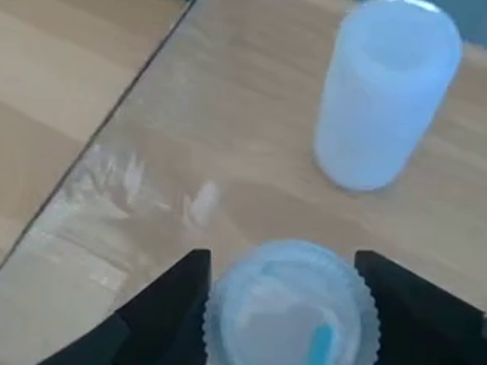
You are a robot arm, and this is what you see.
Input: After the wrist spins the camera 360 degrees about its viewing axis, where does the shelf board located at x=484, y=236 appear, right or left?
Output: right
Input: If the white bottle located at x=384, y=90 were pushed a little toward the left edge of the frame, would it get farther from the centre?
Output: no
